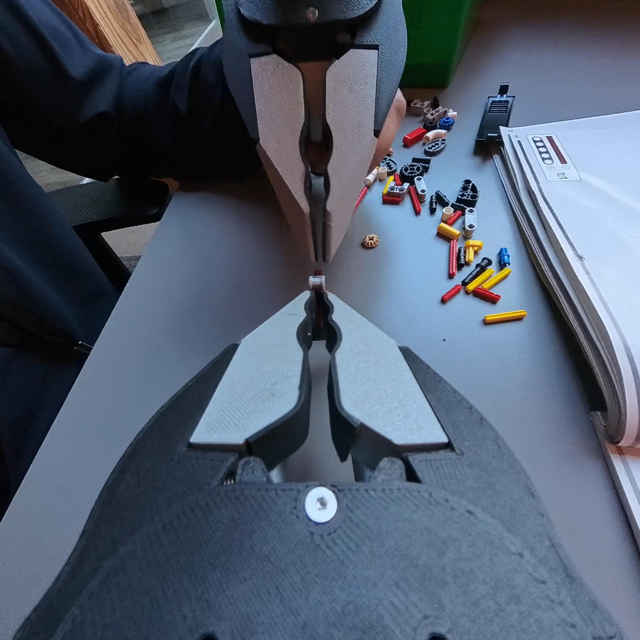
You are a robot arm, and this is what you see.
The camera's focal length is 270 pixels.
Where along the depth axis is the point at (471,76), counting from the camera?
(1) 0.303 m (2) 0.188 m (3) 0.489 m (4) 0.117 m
1
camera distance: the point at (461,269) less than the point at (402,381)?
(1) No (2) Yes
1
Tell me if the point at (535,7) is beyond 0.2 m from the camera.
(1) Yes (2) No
1
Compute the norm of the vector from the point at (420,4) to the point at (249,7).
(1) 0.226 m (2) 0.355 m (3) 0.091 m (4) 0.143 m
1
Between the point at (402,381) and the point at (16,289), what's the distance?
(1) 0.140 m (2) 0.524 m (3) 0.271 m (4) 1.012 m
3
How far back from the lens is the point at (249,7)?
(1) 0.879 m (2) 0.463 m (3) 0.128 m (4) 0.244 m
3
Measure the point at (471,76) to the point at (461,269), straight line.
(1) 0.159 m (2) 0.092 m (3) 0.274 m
3
